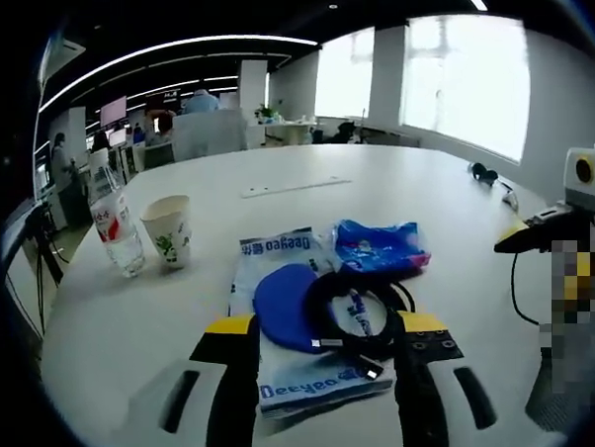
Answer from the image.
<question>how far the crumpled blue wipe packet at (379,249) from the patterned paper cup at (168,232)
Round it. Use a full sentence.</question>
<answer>Measured point to point, the crumpled blue wipe packet at (379,249) and the patterned paper cup at (168,232) are 27 centimeters apart.</answer>
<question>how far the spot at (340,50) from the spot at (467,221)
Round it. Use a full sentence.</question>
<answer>Measured point to point, the spot at (340,50) and the spot at (467,221) are 425 centimeters apart.</answer>
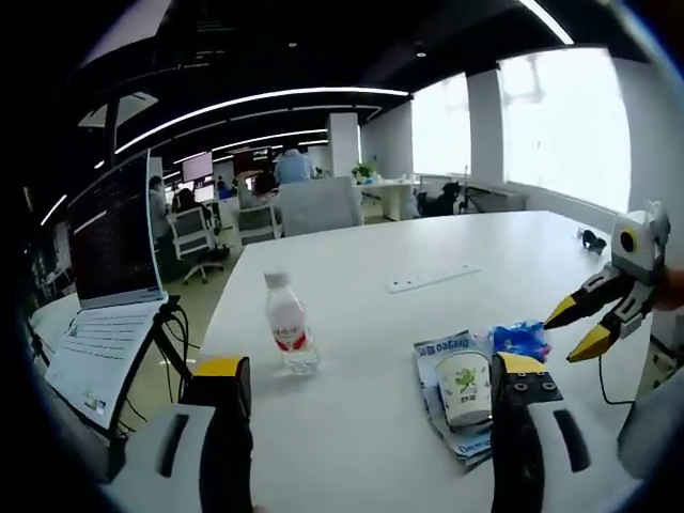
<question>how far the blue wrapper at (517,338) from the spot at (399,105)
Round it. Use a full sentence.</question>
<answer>Measured point to point, the blue wrapper at (517,338) and the spot at (399,105) are 546 centimeters apart.</answer>
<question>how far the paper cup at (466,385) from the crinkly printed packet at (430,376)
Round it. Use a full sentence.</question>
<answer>Measured point to point, the paper cup at (466,385) and the crinkly printed packet at (430,376) are 10 centimeters apart.</answer>
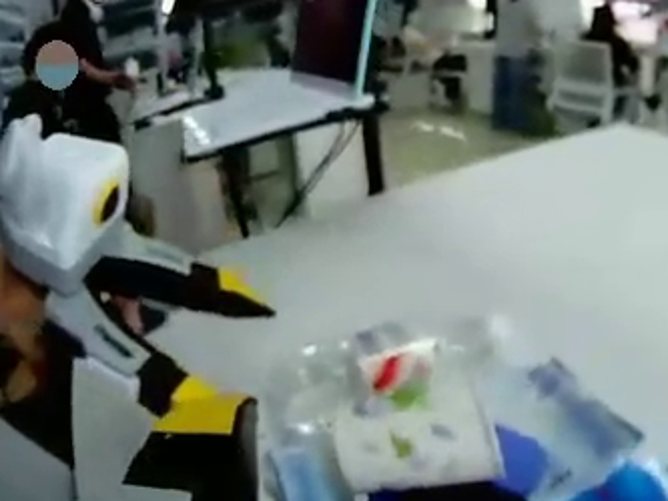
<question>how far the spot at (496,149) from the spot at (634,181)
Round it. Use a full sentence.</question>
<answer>Measured point to point, the spot at (496,149) and the spot at (634,181) are 271 centimeters apart.</answer>
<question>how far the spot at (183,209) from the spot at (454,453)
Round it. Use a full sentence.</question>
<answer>Measured point to point, the spot at (183,209) and the spot at (454,453) are 178 centimeters apart.</answer>
